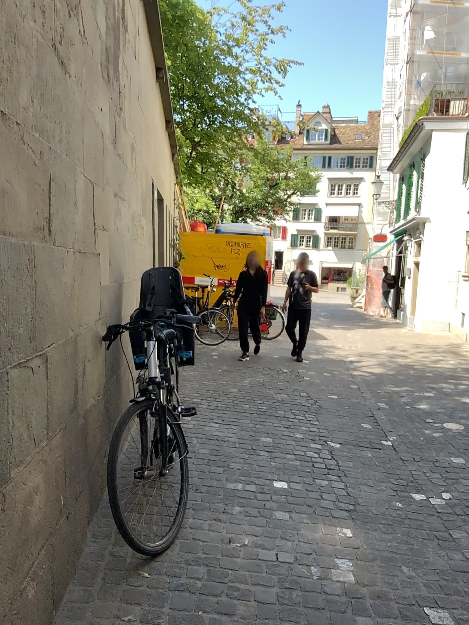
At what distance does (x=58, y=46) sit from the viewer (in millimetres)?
1942

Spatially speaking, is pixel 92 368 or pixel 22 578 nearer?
pixel 22 578

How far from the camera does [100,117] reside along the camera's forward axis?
2.80 metres

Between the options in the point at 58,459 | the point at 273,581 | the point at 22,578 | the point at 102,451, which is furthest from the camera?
the point at 102,451

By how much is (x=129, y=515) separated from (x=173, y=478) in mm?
561

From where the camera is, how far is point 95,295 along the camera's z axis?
2688mm

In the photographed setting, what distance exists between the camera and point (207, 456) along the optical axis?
12.2ft

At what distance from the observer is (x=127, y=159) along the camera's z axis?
4.02 m

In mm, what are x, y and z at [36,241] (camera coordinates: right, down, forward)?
(-647, -224, 1701)

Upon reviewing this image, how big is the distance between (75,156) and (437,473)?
10.5ft

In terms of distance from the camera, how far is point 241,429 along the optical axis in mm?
4430

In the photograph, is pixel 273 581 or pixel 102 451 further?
pixel 102 451

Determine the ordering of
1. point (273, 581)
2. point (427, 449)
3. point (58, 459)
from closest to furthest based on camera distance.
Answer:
point (58, 459), point (273, 581), point (427, 449)

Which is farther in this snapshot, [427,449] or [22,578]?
[427,449]

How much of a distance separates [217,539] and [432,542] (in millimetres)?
1158

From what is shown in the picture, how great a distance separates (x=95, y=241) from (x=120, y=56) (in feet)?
5.66

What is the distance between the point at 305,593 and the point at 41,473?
4.00 feet

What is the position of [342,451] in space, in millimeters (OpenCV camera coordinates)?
(831, 1100, 4078)

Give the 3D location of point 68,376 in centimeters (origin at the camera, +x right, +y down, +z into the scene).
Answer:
(-67, 26, 211)

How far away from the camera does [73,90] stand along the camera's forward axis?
216 cm

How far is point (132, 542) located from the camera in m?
2.24

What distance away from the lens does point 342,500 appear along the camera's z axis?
125 inches

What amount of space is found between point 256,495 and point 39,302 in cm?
197
